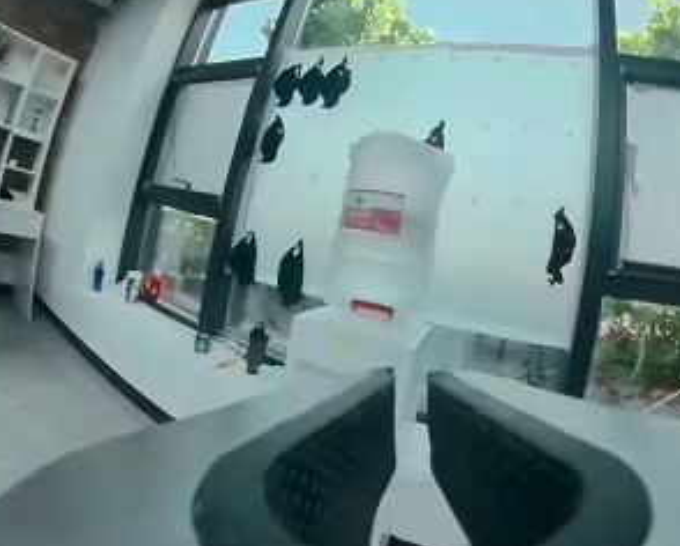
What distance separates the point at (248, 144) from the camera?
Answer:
Depth: 181.0 cm.
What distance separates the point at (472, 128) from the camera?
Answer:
Depth: 129.5 cm.
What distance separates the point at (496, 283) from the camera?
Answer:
Depth: 127.2 cm.
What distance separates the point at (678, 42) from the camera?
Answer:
Depth: 78.9 cm.
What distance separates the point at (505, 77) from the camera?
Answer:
Depth: 121.4 cm.
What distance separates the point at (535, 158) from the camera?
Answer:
Depth: 117.5 cm.
